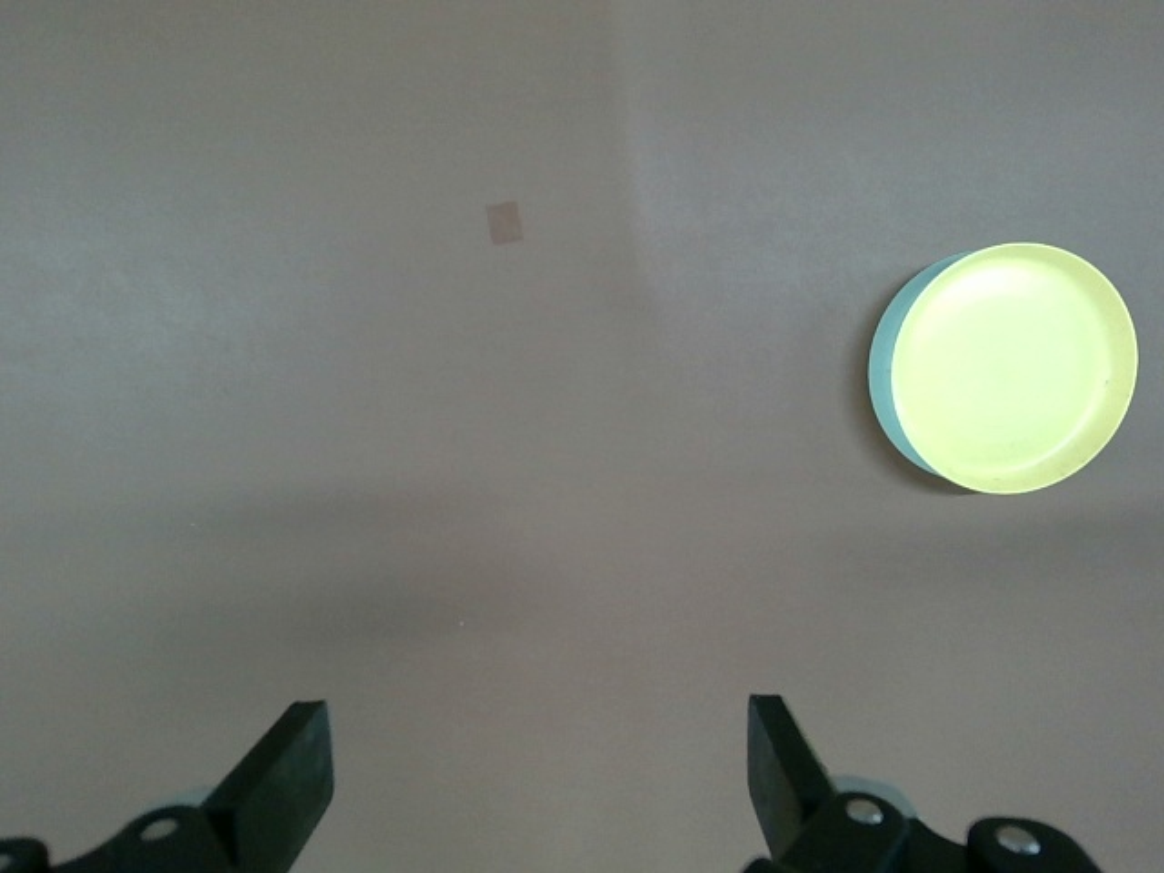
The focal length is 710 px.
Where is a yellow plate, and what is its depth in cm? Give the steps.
Position in the image: (1015, 344)
Opposite edges: (1013, 244), (1013, 491)
Size in pixels = 491 - 244 = 247 px
Actual size ≈ 18.4 cm
Distance = focal length × actual size / size in pixels = 710 × 18.4 / 247 = 52.9 cm
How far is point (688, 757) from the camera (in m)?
0.59
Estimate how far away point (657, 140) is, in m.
0.53
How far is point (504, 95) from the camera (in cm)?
51.9
